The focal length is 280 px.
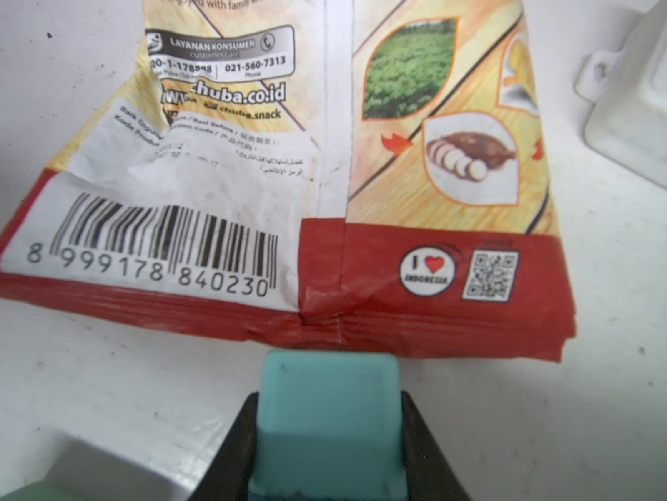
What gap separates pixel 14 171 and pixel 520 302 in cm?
21.2

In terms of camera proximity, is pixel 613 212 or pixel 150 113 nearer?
pixel 150 113

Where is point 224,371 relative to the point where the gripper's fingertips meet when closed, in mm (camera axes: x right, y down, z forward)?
(-37, -8, 8)

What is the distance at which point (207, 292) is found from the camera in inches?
3.22

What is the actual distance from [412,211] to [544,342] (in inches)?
2.58

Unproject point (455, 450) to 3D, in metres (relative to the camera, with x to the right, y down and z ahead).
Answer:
(0.041, 0.064, 0.097)

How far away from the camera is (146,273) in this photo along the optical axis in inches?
3.07

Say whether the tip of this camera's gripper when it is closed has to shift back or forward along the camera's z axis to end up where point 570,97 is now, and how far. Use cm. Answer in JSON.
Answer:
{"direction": "forward", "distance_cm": 4.4}

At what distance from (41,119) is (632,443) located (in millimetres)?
273

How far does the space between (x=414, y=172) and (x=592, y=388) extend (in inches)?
3.85

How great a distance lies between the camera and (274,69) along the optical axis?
105 millimetres

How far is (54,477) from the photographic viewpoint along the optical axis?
0.092m

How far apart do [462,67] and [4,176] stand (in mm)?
192

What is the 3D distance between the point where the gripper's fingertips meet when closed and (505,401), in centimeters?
6.4

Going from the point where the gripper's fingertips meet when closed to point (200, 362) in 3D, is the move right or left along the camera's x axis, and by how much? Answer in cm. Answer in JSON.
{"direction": "left", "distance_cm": 4.6}

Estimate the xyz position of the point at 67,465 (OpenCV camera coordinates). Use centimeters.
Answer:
(-9.0, 6.8, 9.3)

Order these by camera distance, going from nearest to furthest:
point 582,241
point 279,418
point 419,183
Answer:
point 279,418, point 419,183, point 582,241

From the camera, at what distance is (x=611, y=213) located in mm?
122

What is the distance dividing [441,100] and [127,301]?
110mm

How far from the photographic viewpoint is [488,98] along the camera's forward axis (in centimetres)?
8.7

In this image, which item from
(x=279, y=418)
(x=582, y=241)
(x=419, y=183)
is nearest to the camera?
(x=279, y=418)

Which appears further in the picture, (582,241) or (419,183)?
(582,241)

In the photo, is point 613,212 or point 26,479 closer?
point 26,479

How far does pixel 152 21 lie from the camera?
0.333ft

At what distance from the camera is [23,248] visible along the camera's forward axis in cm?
7.2

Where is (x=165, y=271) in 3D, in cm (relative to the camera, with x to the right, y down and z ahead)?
(-4.8, 0.6, 7.9)

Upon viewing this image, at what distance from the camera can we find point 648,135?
0.367ft
